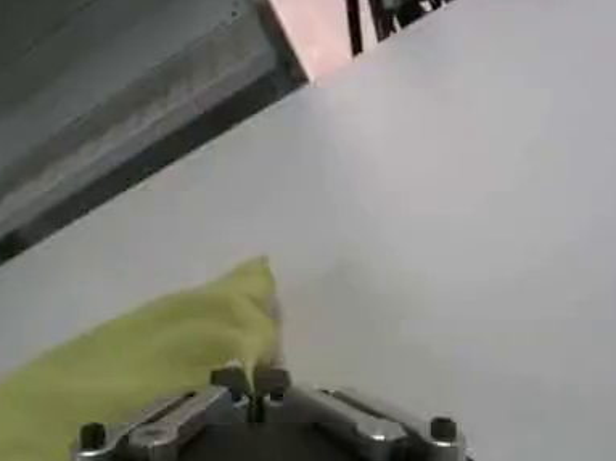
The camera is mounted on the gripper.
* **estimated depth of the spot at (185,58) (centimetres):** 123.9
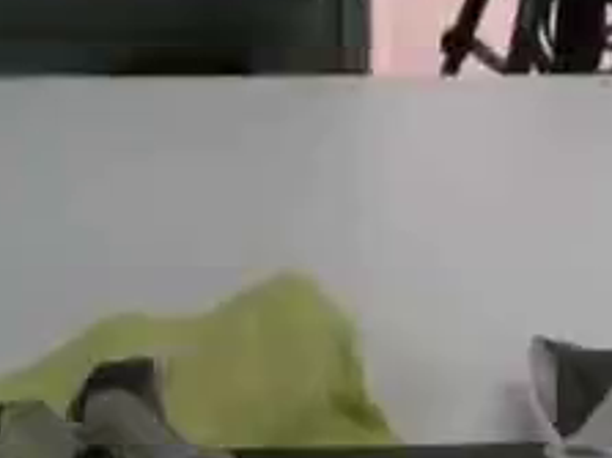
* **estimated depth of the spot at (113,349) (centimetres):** 24.8
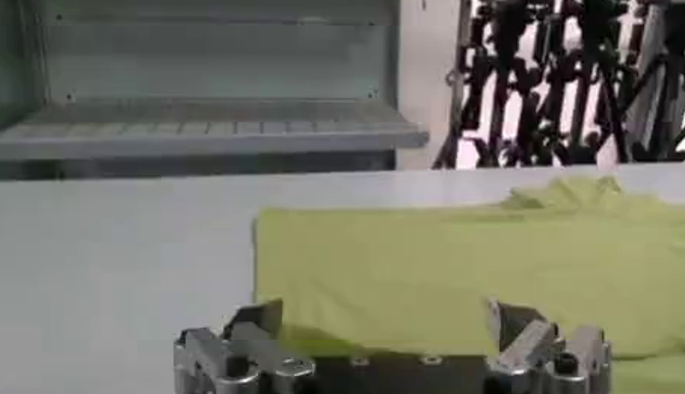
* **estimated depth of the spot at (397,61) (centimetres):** 138.9
